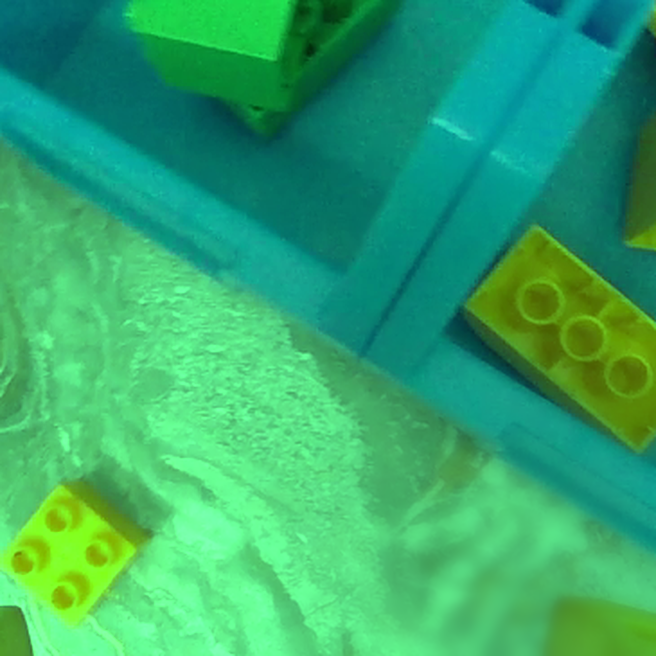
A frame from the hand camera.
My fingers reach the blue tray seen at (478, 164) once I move 3.3 cm right, 5.3 cm up and 5.4 cm forward.
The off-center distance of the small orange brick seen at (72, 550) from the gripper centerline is 6.4 cm left.
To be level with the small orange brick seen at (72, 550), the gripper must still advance 9.9 cm.
